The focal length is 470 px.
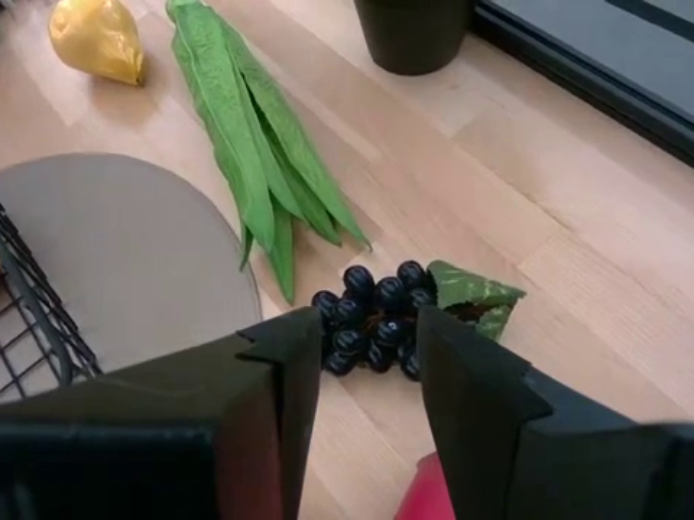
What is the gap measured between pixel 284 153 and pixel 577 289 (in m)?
0.232

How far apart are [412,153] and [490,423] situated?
0.337 metres

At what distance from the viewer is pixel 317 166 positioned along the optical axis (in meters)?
0.355

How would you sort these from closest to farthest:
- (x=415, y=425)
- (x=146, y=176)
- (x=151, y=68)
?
(x=415, y=425), (x=146, y=176), (x=151, y=68)

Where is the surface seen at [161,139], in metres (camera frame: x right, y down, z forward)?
(-0.168, -0.109, 0.409)

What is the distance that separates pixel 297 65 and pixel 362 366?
0.967 feet

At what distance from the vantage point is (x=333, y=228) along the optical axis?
0.354 meters

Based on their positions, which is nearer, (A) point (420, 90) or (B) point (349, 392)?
(B) point (349, 392)

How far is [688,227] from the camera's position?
34.3 cm

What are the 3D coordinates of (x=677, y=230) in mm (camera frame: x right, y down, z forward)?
(232, -21, 342)

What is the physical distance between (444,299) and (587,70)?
267mm

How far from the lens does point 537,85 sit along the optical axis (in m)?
0.410

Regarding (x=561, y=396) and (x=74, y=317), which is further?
(x=74, y=317)

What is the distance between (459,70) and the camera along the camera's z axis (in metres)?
0.423

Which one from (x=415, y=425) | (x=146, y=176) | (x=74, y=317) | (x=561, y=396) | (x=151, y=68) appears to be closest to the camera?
(x=561, y=396)

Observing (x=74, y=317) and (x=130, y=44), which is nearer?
(x=74, y=317)

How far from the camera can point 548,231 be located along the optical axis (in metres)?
0.347

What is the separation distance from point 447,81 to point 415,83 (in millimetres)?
28

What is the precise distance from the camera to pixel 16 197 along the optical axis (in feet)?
1.286

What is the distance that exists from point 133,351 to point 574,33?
45.5 cm

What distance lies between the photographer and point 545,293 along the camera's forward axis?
1.073 feet

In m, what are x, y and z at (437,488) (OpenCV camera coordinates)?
(0.041, 0.106, 0.218)

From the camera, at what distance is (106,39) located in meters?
0.416
